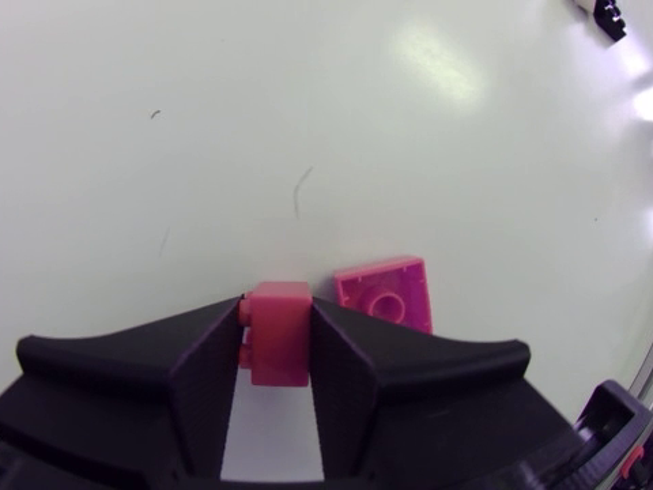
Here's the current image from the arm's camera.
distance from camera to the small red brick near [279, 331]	10.7 cm
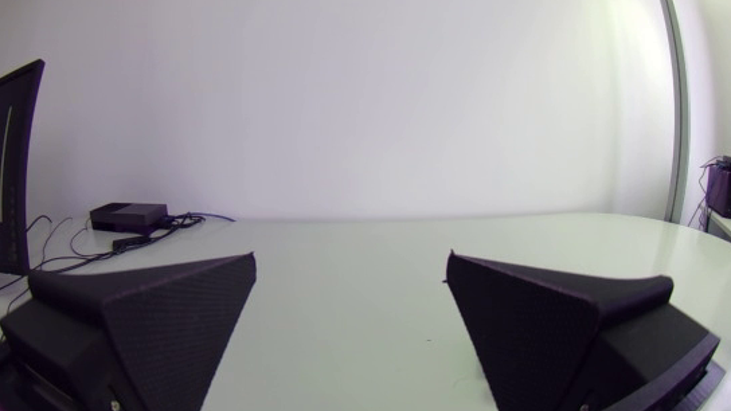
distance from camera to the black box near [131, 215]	62.2 cm
